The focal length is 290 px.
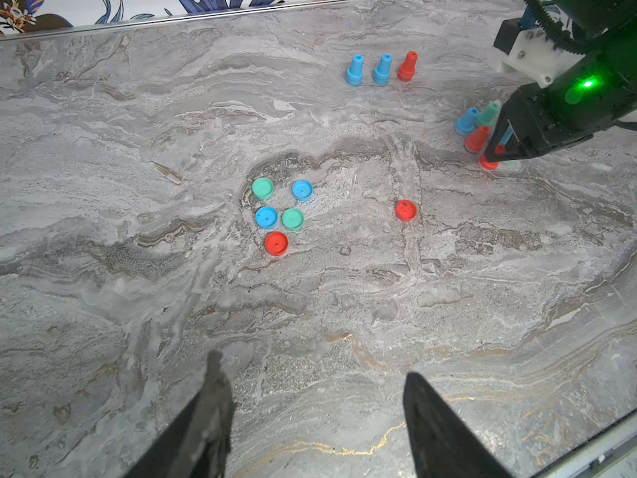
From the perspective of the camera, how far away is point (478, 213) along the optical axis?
0.388 metres

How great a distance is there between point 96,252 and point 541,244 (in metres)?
0.533

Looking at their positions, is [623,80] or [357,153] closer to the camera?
[623,80]

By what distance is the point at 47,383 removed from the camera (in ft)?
0.889

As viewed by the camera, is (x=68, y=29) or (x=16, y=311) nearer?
(x=16, y=311)

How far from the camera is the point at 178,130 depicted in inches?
15.58

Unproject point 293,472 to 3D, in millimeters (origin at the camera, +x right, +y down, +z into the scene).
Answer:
(-22, 189, 264)

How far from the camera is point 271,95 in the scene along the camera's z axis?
1.435 ft

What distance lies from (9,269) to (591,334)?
0.636m

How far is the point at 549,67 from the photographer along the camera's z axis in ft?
1.004

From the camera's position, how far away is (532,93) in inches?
12.19

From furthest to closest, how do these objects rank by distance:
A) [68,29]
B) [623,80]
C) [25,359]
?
[68,29] → [25,359] → [623,80]

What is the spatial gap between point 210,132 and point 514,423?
0.472 meters

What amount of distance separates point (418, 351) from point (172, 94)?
0.457 meters

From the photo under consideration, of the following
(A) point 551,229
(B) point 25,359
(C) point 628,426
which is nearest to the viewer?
(B) point 25,359

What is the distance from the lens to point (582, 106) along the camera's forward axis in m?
0.272

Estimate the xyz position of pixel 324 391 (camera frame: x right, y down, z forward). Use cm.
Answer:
(0.5, 13.7, 29.0)

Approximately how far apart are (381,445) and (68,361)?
300 millimetres

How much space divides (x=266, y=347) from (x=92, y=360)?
16.1cm

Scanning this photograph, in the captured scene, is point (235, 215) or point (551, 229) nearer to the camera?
point (235, 215)

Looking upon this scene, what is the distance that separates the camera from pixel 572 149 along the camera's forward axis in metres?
0.450

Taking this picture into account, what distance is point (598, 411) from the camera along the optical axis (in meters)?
0.307

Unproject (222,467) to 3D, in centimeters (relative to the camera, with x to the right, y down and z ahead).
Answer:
(-2.8, 6.2, 8.9)
